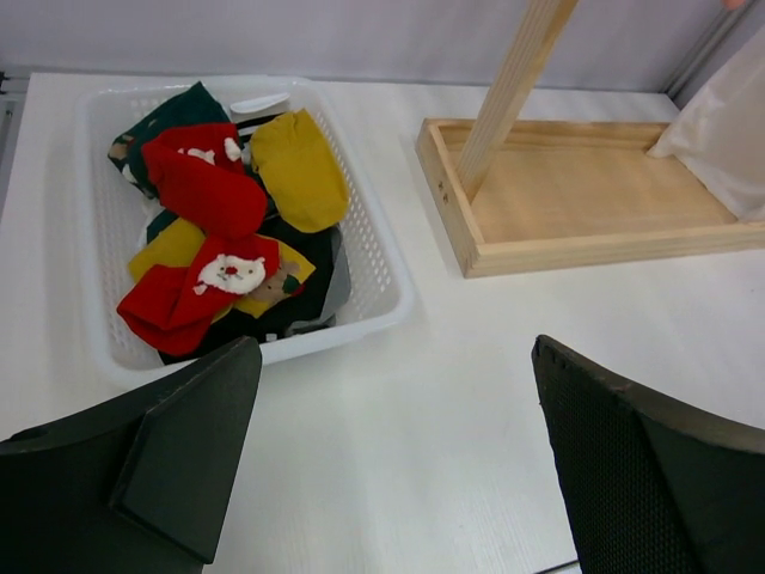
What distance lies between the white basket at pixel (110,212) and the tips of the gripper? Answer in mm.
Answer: 406
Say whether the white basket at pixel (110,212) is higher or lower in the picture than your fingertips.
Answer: higher
